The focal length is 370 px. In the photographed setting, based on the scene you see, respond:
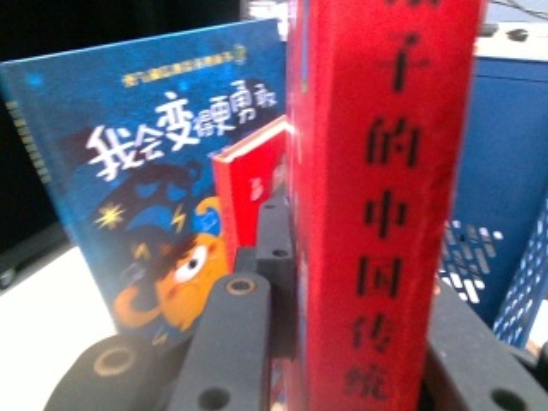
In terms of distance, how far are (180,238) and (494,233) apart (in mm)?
258

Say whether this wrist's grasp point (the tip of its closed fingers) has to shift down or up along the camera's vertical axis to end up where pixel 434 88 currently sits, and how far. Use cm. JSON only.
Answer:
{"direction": "up", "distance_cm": 2.0}

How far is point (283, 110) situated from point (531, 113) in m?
0.20

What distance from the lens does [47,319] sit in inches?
16.57

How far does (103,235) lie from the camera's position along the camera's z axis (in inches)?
9.60

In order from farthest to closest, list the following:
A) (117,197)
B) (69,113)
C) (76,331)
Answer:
(76,331) > (117,197) > (69,113)

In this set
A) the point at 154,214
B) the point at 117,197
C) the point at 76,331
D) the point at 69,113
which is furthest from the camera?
the point at 76,331

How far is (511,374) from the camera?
53 millimetres

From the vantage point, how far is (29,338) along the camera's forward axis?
0.40 meters

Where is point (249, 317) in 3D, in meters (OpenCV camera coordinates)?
(-0.004, 0.020, 0.066)

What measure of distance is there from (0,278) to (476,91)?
171.4 centimetres

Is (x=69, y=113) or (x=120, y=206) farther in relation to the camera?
(x=120, y=206)

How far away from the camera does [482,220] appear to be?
0.31 metres

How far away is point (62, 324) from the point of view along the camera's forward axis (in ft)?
1.36

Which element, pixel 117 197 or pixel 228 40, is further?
pixel 228 40

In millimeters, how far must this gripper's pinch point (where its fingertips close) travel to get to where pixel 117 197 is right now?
176

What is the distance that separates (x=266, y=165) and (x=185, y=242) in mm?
117

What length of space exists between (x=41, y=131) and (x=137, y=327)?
152 mm

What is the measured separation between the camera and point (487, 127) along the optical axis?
277 millimetres

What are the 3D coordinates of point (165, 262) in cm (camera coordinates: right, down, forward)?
(-8.3, 4.4, 28.3)

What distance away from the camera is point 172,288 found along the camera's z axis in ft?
0.96

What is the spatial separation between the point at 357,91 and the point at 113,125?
22.9 centimetres

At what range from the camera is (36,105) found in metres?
0.20

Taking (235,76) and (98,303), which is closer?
(235,76)

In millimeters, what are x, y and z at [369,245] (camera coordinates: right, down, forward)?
(12, 5, 45)

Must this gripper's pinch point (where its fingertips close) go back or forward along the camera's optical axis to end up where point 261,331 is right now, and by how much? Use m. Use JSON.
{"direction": "back", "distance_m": 0.050}

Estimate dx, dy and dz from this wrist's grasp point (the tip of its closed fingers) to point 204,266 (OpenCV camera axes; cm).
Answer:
(-6.8, 4.3, 19.9)
